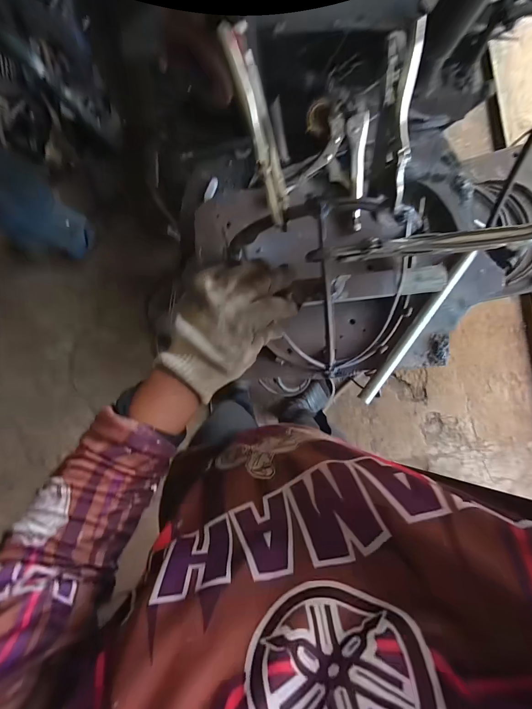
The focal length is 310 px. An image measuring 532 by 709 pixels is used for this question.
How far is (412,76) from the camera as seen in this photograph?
306mm

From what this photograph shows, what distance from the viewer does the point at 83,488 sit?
0.848ft

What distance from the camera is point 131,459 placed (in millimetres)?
277

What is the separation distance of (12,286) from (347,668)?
187.9 centimetres

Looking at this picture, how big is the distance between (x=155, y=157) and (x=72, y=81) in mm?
1439

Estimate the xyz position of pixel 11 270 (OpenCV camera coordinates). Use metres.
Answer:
(-1.179, -0.388, 1.443)

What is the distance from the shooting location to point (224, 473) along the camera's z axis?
0.31 m

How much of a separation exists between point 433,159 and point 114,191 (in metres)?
1.48

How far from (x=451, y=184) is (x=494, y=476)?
4.031 feet

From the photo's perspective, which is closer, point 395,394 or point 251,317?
point 251,317

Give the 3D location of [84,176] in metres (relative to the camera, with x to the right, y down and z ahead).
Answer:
(-0.800, -0.788, 1.376)

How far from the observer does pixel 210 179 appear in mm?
488

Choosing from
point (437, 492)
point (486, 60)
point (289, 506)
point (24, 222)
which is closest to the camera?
point (437, 492)

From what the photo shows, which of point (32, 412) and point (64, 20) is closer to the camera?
point (64, 20)

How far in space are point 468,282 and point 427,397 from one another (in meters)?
0.92

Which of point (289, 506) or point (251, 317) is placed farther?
point (251, 317)

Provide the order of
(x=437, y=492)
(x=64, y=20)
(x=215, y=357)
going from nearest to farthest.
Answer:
(x=437, y=492) < (x=215, y=357) < (x=64, y=20)

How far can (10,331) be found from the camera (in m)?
1.53

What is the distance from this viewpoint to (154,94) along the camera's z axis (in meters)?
0.53

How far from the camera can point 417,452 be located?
122.8 cm

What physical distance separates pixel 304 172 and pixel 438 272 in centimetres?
23.1

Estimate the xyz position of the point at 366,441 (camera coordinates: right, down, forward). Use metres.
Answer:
(0.398, 0.344, 1.230)

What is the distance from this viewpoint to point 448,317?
1.379 ft
